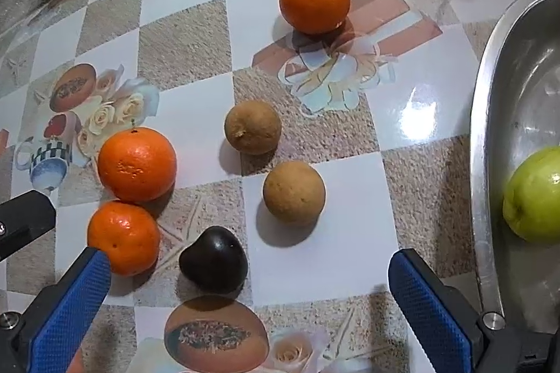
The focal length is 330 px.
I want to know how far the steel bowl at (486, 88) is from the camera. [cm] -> 10.1
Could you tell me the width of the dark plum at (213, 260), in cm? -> 2.8
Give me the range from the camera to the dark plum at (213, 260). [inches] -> 5.0
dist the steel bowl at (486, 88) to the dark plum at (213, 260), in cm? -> 12.8
